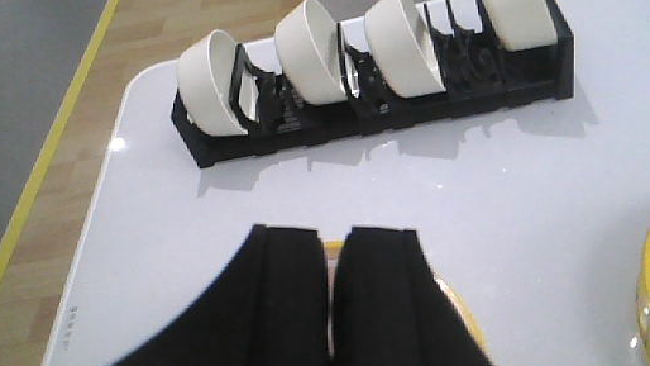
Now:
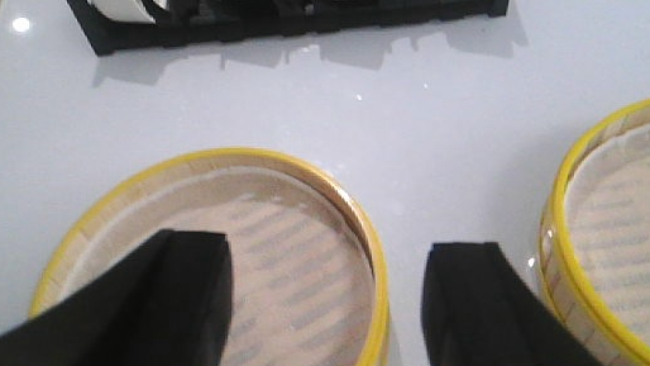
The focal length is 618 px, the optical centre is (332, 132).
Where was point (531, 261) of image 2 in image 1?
[634, 341]
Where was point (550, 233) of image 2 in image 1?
[647, 308]
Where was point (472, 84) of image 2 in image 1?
[548, 164]
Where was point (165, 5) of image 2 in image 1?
[255, 118]
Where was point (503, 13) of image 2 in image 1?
[570, 95]
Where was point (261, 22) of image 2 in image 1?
[341, 124]
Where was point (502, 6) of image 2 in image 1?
[568, 89]
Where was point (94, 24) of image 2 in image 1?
[196, 141]
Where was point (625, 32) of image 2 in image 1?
out of view
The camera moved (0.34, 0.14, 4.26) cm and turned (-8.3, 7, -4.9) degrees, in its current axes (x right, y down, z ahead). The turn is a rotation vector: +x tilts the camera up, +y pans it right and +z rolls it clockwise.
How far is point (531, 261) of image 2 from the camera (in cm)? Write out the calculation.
In image 1: (634, 341)
Lens distortion: small
With the camera's turn undone = (634, 341) rotated by (8.3, -7, 4.9) degrees = (523, 257)
Parallax in x = 523 - 531 = -8 px, too small to triangulate
Estimated depth ≈ 44.1 cm
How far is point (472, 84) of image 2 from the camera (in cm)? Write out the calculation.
In image 1: (548, 164)
Lens distortion: small
With the camera's turn undone = (548, 164) rotated by (8.3, -7, 4.9) degrees = (467, 89)
Parallax in x = 467 - 472 = -5 px, too small to triangulate
Estimated depth ≈ 54.9 cm
